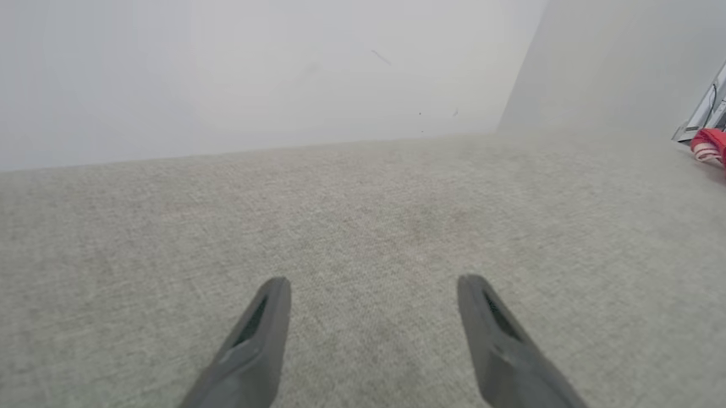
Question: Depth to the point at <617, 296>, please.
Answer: about 0.151 m

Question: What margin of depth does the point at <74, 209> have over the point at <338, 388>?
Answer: about 0.049 m

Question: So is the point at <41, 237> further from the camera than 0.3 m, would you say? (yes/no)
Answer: no

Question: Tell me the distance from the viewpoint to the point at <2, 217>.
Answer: about 0.144 m

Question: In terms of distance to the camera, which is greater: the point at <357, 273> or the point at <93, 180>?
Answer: the point at <93, 180>

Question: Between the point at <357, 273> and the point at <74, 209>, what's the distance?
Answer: about 0.106 m

